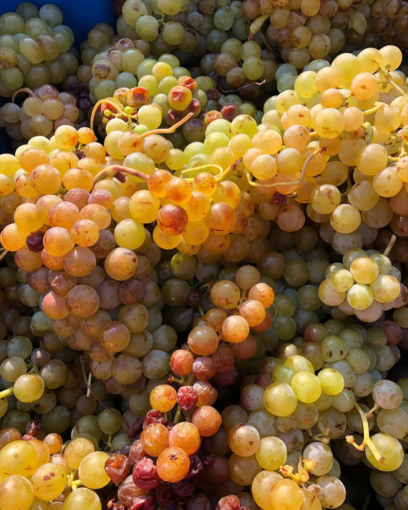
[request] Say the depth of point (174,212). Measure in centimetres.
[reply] 25.5 centimetres.
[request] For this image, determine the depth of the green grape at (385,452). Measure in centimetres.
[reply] 26.2 centimetres.
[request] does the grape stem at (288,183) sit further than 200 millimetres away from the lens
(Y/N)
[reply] Y.
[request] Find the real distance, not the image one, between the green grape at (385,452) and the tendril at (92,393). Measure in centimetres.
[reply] 12.7 centimetres.
